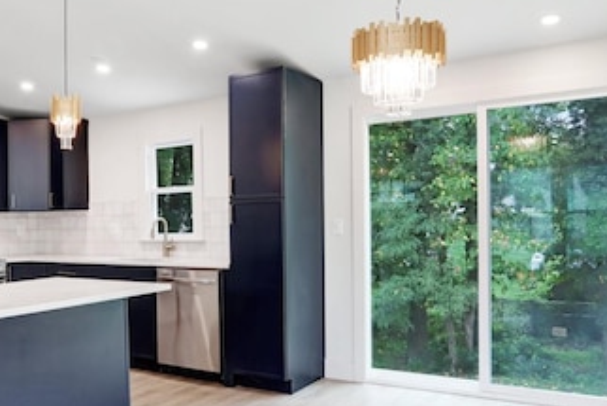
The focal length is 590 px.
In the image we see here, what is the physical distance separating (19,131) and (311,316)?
338cm

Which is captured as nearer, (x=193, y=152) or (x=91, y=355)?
(x=91, y=355)

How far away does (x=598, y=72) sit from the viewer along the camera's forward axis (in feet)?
13.0

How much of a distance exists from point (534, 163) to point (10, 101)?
452 centimetres

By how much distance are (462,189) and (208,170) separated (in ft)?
6.88

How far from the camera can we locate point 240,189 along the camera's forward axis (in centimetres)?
439

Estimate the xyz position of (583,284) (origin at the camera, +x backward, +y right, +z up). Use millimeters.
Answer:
(-4088, 1737, -520)

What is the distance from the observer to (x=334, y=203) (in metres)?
4.68

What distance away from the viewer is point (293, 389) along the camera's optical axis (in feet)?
13.9

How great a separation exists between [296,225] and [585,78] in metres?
2.03

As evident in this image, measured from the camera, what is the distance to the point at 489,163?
14.2ft

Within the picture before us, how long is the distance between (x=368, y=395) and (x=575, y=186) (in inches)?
75.9

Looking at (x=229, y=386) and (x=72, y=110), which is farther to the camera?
(x=229, y=386)

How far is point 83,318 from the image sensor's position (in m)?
3.00

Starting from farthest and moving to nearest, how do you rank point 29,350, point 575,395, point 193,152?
1. point 193,152
2. point 575,395
3. point 29,350

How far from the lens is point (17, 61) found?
453cm

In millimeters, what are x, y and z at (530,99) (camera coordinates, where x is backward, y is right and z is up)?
(-4175, 1443, 672)

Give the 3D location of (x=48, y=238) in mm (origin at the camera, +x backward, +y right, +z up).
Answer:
(-6028, -2748, -384)

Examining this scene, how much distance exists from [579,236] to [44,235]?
4906 mm

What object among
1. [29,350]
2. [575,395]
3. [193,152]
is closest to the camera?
[29,350]

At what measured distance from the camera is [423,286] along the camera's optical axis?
14.9 feet

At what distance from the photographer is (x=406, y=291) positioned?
15.1 ft

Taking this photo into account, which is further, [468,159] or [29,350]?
[468,159]
